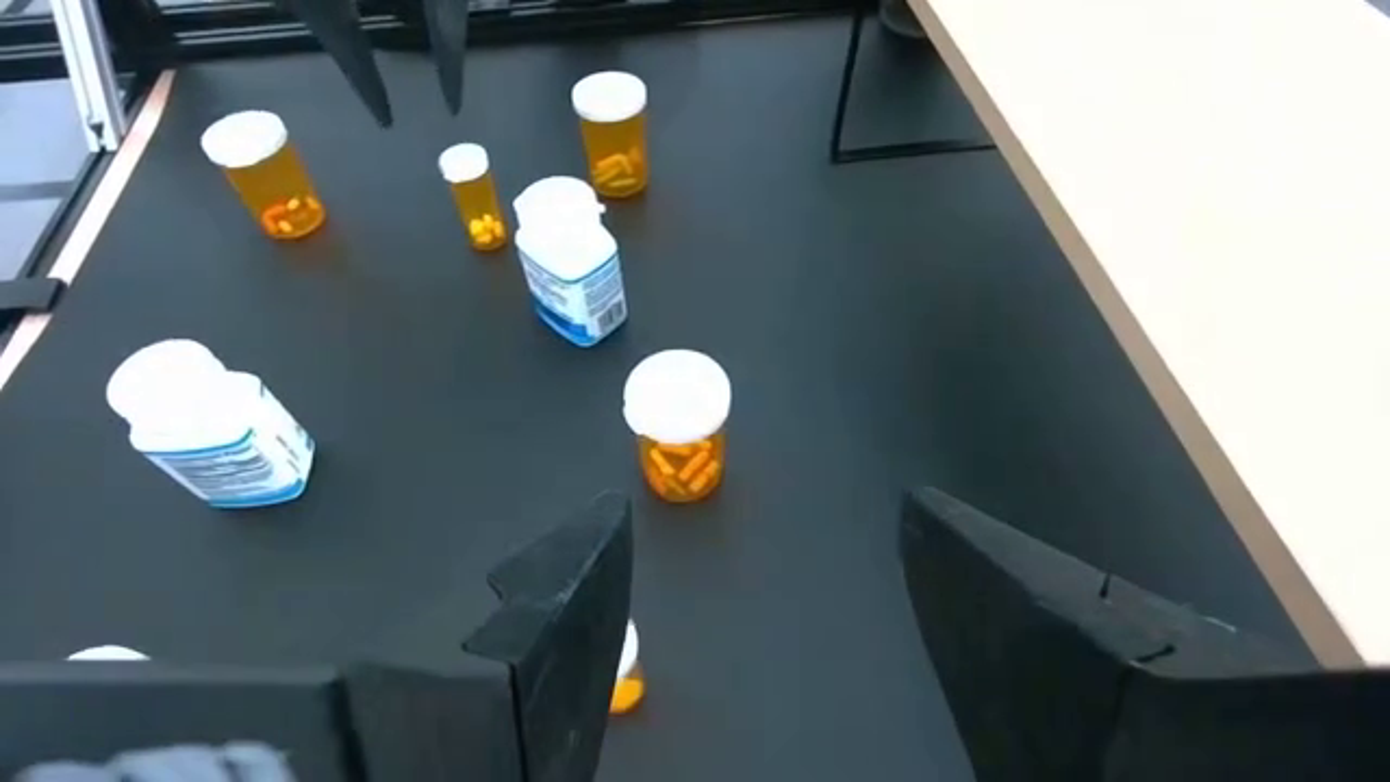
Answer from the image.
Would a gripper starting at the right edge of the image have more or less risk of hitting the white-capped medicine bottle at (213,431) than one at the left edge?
less
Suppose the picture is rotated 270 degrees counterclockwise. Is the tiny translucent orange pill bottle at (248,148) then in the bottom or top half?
top
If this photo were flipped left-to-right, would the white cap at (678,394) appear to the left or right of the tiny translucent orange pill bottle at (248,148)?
left
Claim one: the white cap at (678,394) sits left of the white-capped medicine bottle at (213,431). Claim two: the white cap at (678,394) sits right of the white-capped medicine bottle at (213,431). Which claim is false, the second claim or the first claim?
the first claim
